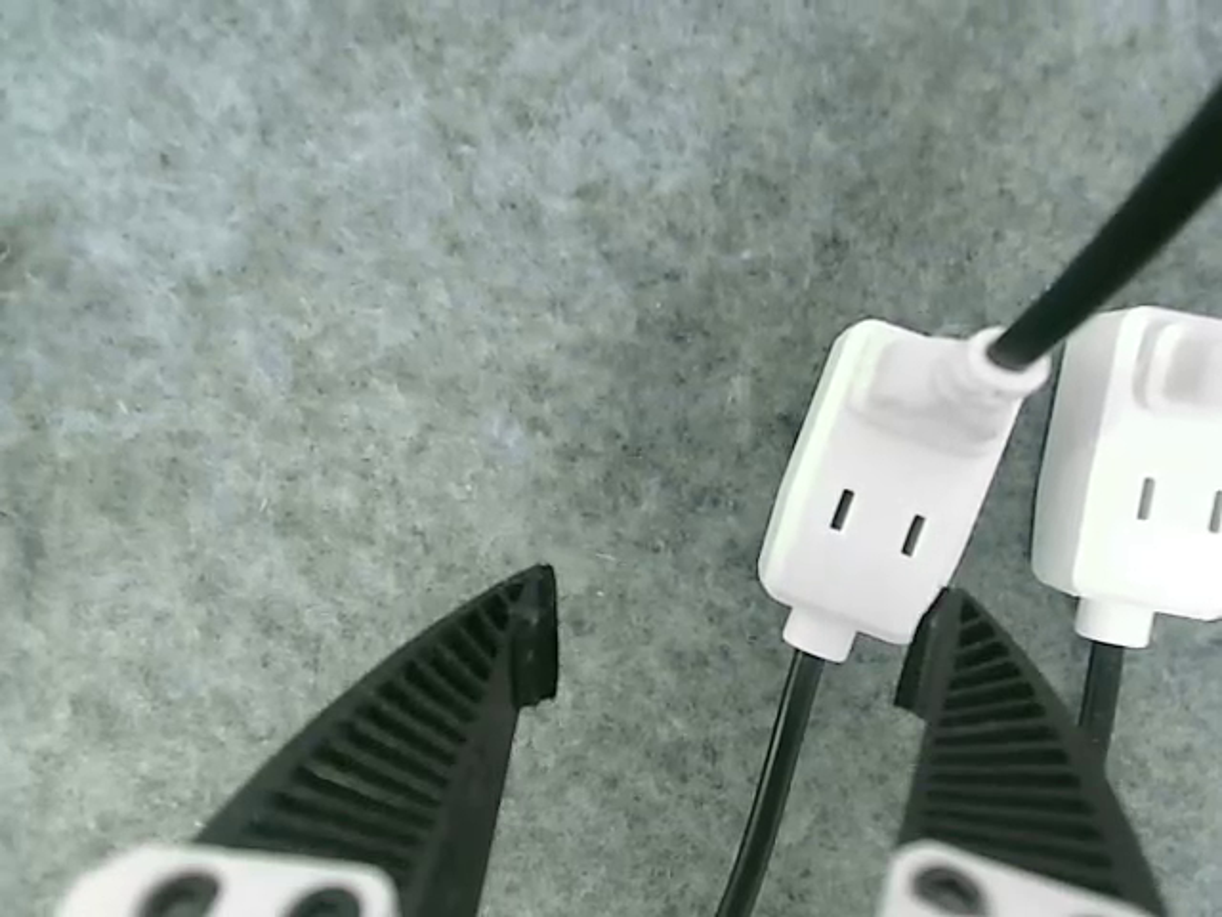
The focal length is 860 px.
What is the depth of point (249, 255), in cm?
15.9
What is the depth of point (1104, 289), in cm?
8.0
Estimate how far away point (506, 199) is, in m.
0.158
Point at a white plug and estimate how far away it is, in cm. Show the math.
Position in the image: (1127, 533)
Opposite edges: (1127, 310), (1127, 644)
Span in pixels = 644 − 310 = 334 px
Real span ≈ 5.7 cm
Depth = focal length × real span ÷ span in pixels = 860 × 5.7 ÷ 334 = 14.7 cm
